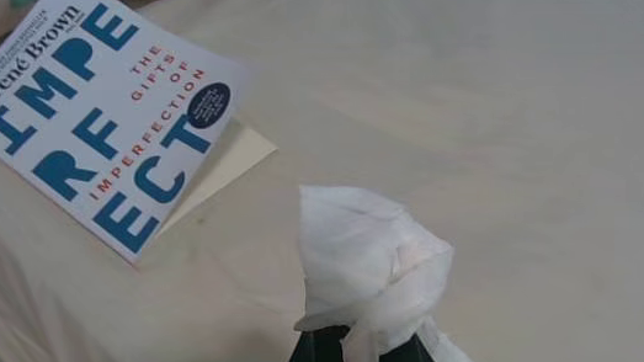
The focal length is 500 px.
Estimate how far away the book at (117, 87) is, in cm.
34.3
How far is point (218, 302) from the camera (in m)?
0.29
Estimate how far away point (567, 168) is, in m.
0.41
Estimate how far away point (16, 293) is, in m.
0.30
